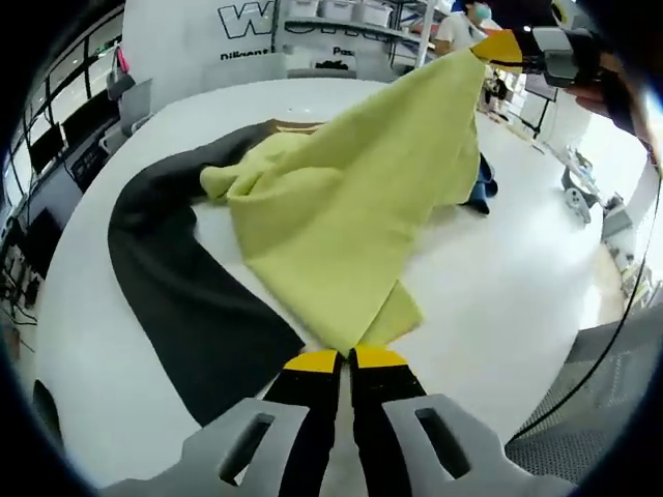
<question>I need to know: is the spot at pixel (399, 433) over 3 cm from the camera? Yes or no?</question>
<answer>yes</answer>
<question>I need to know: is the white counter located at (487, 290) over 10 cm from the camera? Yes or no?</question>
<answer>yes</answer>
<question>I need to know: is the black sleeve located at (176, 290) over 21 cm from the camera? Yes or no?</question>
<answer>no</answer>
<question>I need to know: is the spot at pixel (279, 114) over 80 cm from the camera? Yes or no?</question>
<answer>no</answer>
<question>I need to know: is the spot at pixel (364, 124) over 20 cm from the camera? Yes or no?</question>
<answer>no</answer>
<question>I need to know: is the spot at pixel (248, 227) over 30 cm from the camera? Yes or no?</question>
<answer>no</answer>
